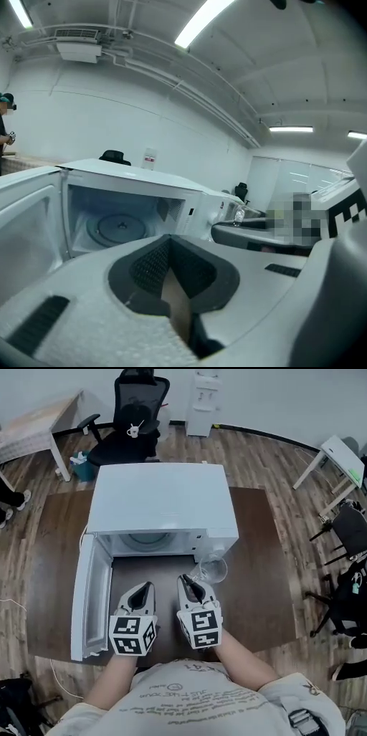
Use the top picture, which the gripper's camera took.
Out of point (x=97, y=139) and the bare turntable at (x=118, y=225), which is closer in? The bare turntable at (x=118, y=225)
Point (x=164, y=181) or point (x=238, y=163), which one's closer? Point (x=164, y=181)
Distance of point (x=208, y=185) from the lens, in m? 3.46 m
